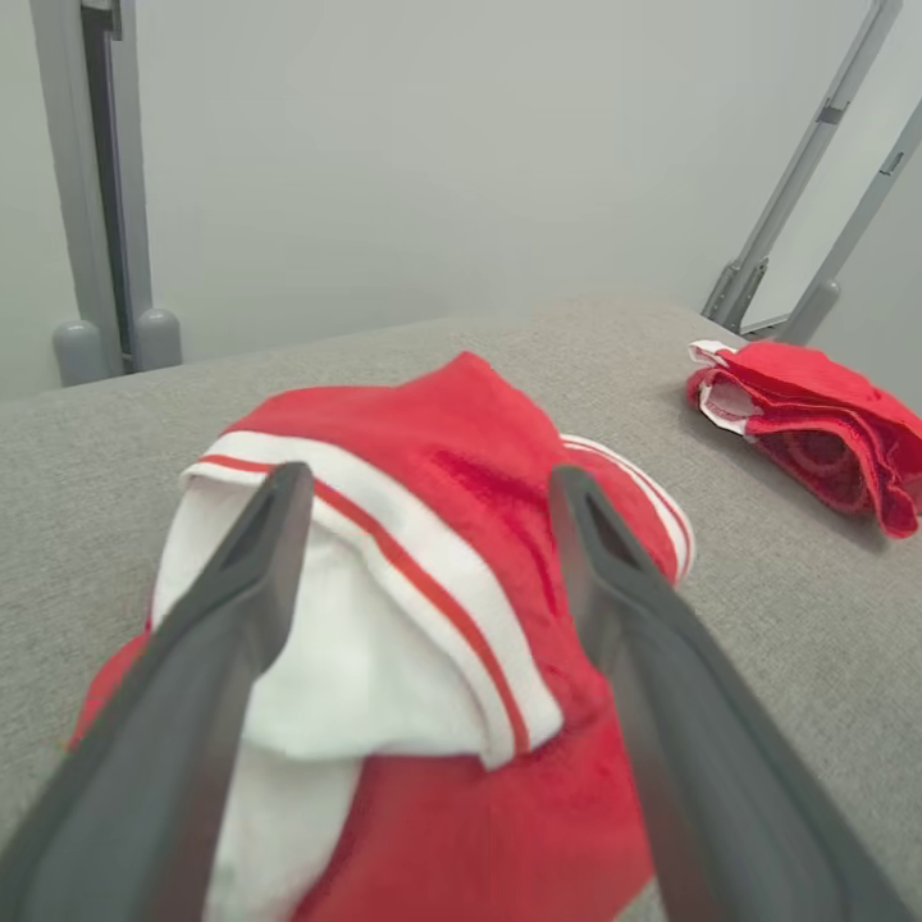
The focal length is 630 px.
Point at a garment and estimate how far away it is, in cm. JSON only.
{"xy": [839, 433], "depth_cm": 32.4}
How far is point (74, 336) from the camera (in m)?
0.551
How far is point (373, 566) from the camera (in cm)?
12.6
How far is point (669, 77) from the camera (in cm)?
74.1
